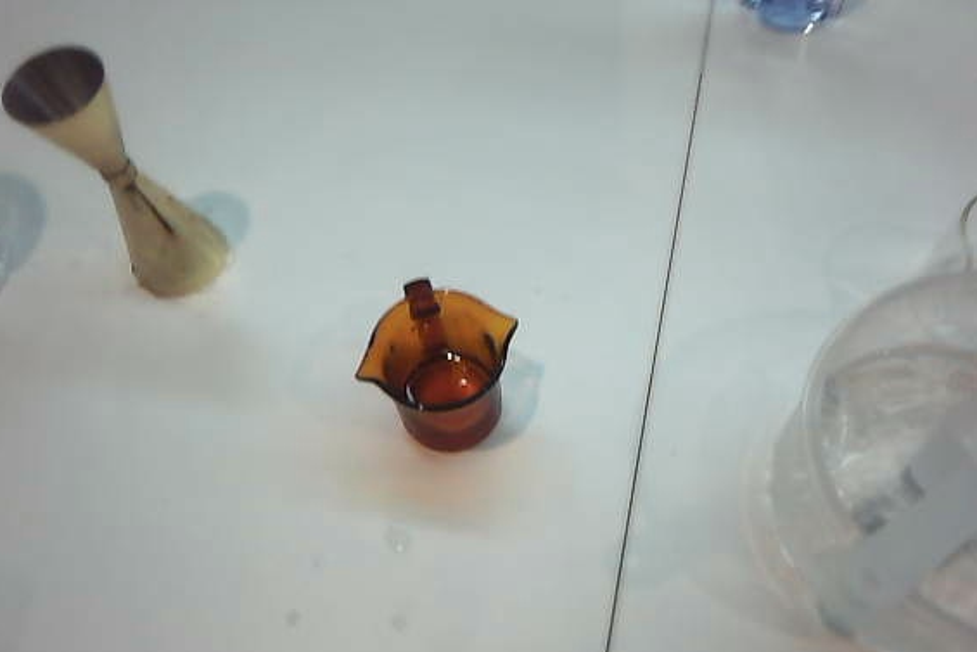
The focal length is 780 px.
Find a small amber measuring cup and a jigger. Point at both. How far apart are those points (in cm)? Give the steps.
Small amber measuring cup: pixel (438, 374), depth ≈ 38.4 cm
Jigger: pixel (116, 182), depth ≈ 36.8 cm
Offset across the image ≈ 17.3 cm
Depth offset = 38.4 - 36.8 = 1.6 cm
Total distance = sqrt(offset across the image^2 + depth offset^2) = sqrt(17.3^2 + 1.6^2) = 17.4 cm
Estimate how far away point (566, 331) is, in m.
0.398
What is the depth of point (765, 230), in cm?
41.4
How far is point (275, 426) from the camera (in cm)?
38.8
